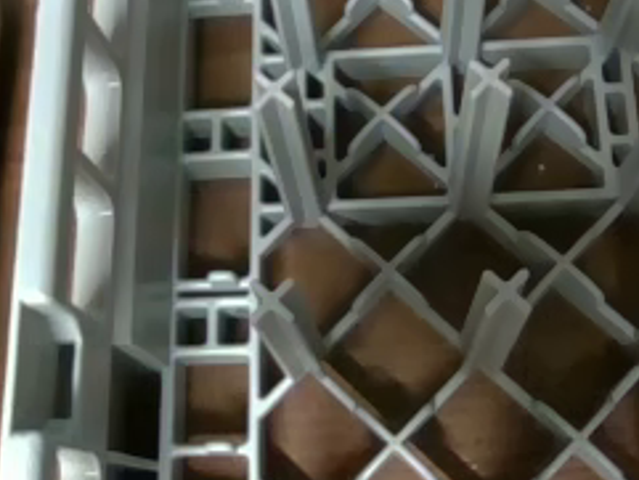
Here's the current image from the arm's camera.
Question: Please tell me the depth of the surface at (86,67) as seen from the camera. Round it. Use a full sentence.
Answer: Relative to the camera, the surface at (86,67) sits at a depth of 24 cm.

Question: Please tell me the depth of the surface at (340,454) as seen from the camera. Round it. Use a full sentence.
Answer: Relative to the camera, the surface at (340,454) sits at a depth of 27 cm.

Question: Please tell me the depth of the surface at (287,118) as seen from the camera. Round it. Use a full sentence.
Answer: Relative to the camera, the surface at (287,118) sits at a depth of 22 cm.

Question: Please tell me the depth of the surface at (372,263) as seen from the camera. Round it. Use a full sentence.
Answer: Relative to the camera, the surface at (372,263) sits at a depth of 27 cm.

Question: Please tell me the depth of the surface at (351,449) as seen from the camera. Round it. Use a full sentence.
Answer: Relative to the camera, the surface at (351,449) sits at a depth of 27 cm.

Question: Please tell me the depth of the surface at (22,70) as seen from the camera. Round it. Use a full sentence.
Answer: Relative to the camera, the surface at (22,70) sits at a depth of 33 cm.

